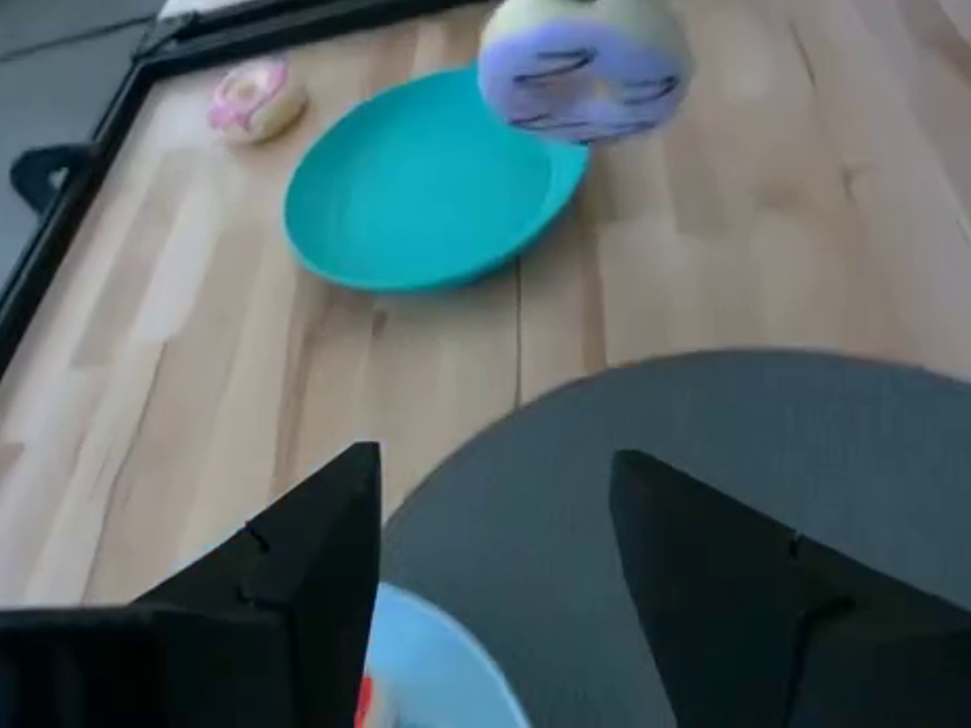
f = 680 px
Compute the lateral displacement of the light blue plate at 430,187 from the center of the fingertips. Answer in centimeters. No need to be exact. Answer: 2 centimeters to the left
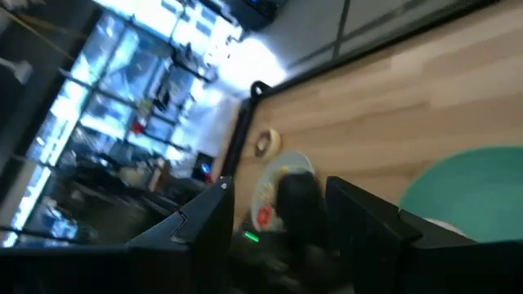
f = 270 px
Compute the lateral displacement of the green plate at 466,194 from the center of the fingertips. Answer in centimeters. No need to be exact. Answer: 21 centimeters to the right
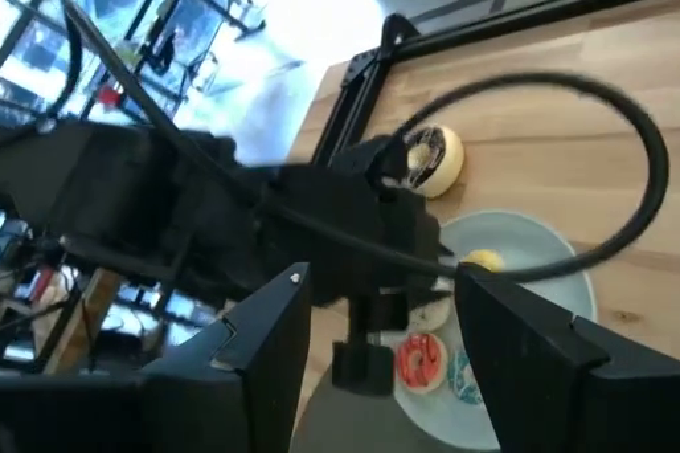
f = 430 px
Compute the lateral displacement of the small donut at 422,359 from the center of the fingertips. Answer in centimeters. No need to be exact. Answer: 5 centimeters to the right
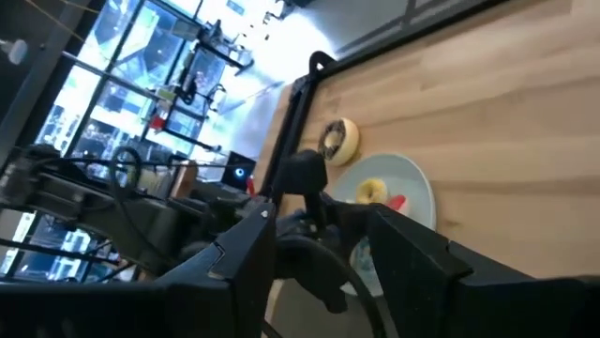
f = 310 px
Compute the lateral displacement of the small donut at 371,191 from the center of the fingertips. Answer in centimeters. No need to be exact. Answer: 9 centimeters to the right
